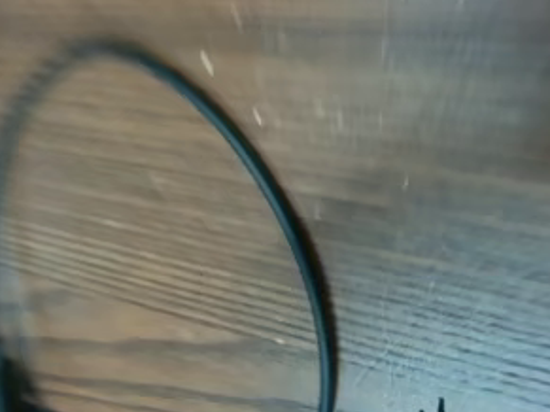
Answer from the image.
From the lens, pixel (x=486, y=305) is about 0.148 meters away.
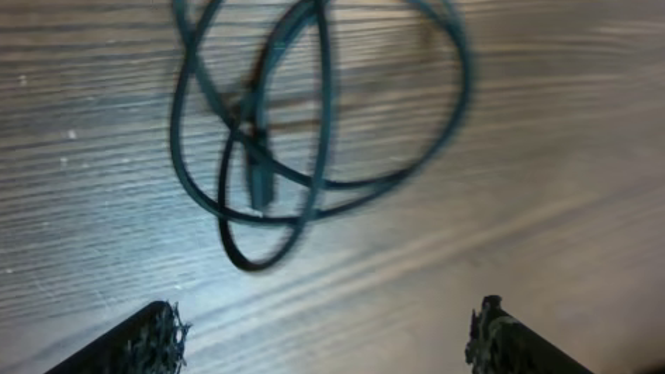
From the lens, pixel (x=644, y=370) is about 0.395 meters away.
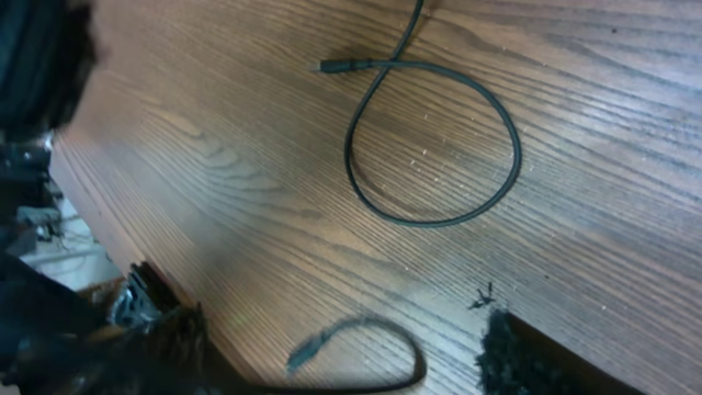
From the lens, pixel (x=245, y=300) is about 0.352 meters away.
